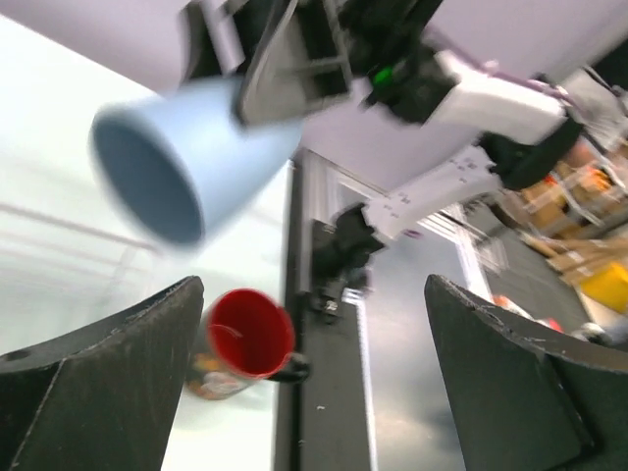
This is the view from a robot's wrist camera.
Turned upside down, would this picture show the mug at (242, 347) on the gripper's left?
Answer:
no
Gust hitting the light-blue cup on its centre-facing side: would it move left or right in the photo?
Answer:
left
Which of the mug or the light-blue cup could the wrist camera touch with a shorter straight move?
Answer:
the light-blue cup
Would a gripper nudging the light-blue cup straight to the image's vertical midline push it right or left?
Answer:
right
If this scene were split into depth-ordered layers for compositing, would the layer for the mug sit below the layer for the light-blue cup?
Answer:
yes
